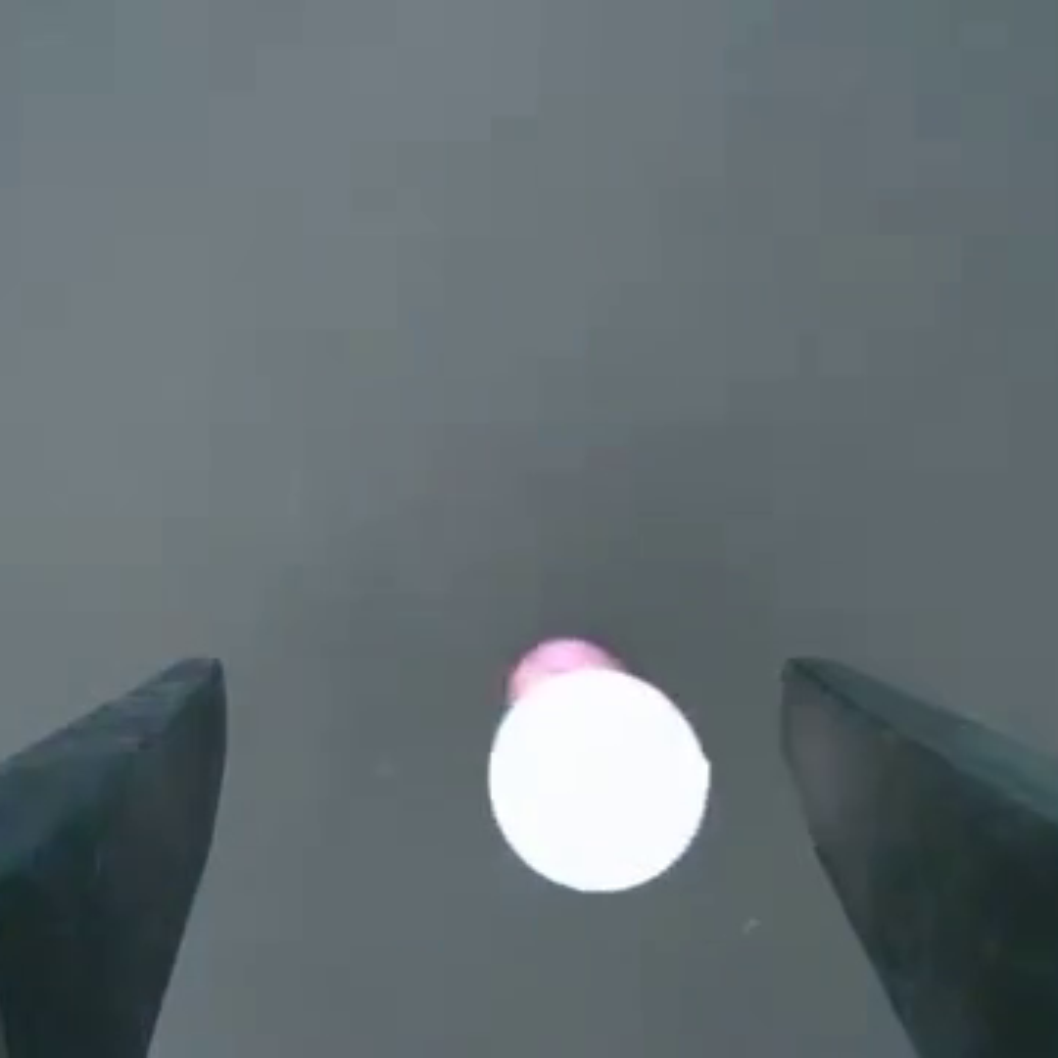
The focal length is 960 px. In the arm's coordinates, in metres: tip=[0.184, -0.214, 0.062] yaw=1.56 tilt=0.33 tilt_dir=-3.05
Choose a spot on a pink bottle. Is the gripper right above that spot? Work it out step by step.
Pink bottle: at (595, 771)
Spot straight below the gripper: (473, 633)
Offset right in the picture ≈ 0.013 m
Offset up in the picture ≈ -0.010 m
Picture right, in the arm's axes = (cos(yaw), sin(yaw)) = (cos(1.56), sin(1.56)) = (0.011, 1.000)
Picture up, in the arm's axes = (-sin(yaw), cos(yaw)) = (-1.000, 0.011)
Move = offset right × picture right + offset up × picture up = 0.013 × (0.011, 1.000) + (-0.010) × (-1.000, 0.011) = (0.010, 0.013) m
Goal = tip + move = (0.184, -0.214) + (0.010, 0.013) = (0.194, -0.201) m
Distance to move = √(0.010² + 0.013²) = 0.016 m
Lined up (within 0.02 m)? 0.016 < 0.02, so yes
